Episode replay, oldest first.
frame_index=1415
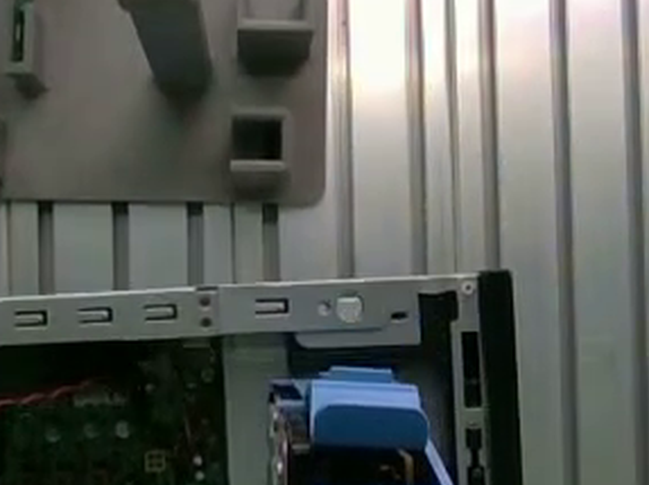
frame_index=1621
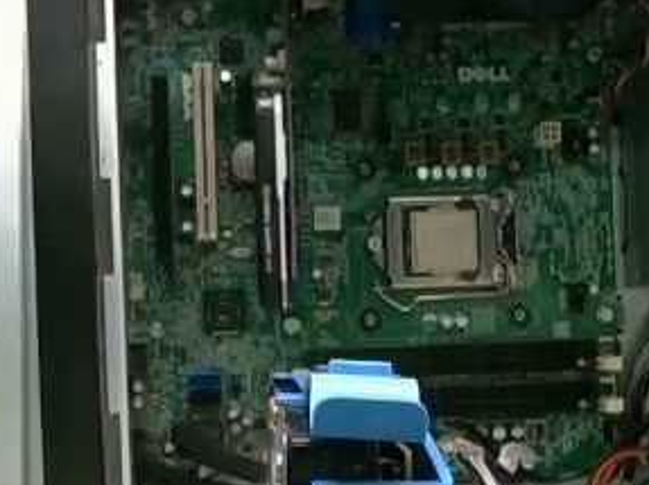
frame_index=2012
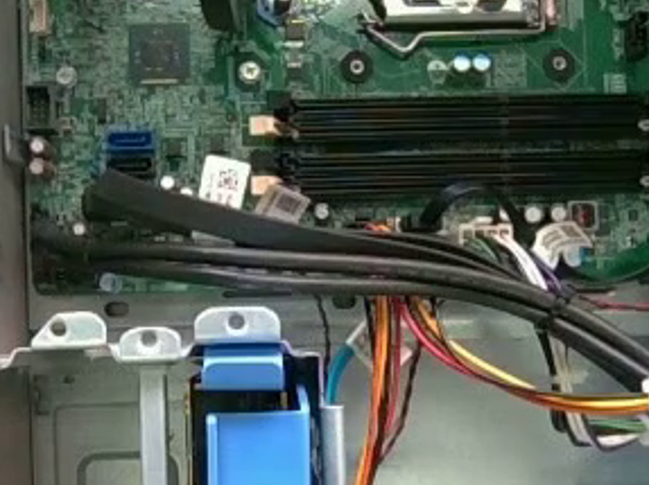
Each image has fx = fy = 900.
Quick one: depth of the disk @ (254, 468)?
178 mm

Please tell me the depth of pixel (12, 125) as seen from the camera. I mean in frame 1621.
456 mm

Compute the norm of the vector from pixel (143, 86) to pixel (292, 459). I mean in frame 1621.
344 mm

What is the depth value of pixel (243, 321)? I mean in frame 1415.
302 mm

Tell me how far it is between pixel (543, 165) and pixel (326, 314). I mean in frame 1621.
132 mm

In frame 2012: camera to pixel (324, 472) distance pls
190 mm

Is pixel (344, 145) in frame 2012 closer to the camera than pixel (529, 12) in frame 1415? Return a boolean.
True

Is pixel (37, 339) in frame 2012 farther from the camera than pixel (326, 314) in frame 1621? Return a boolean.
False

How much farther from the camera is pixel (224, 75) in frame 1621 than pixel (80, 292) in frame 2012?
117 mm

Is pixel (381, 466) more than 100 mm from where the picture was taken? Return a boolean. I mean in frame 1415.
True

